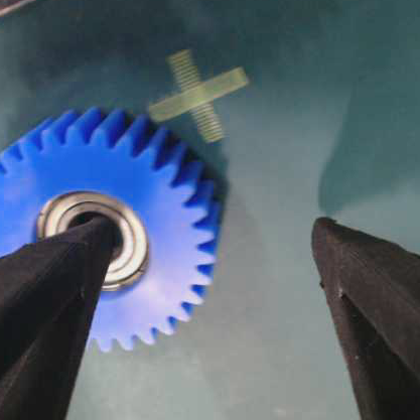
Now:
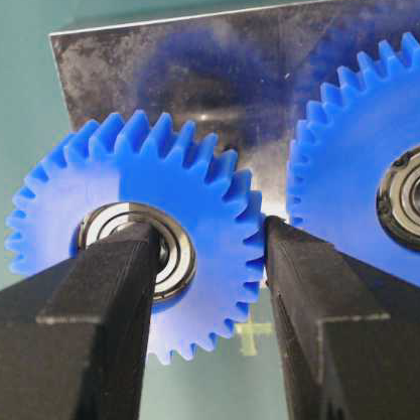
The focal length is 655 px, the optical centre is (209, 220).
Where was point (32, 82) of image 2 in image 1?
out of view
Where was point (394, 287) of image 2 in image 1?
on the gripper
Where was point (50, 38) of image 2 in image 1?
out of view
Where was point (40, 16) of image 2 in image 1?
out of view
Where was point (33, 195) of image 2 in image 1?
moved
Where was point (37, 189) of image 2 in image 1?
moved
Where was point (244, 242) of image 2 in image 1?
moved
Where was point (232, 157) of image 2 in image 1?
moved
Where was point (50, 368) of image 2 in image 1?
on the gripper
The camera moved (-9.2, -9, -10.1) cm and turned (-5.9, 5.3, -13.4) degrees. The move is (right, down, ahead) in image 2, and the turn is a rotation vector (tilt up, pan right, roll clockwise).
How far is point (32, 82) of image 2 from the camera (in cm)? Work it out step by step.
Match in image 1: out of view, so can't triangulate
Depth ≈ 21.3 cm
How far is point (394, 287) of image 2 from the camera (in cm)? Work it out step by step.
Match in image 1: it moves with the camera, so can't triangulate
Depth ≈ 10.3 cm
